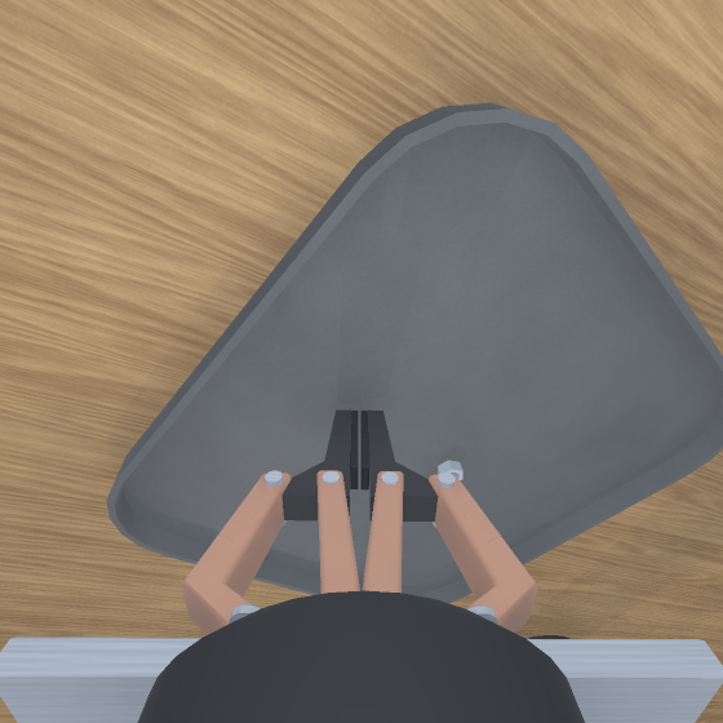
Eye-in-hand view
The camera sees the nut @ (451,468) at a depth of 16.9 cm.
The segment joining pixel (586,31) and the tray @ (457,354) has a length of 8.7 cm.
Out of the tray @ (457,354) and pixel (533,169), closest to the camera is pixel (533,169).
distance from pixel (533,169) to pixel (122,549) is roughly 22.4 cm
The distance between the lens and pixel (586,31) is 9.1 cm.
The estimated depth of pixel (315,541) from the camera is 19.9 cm.
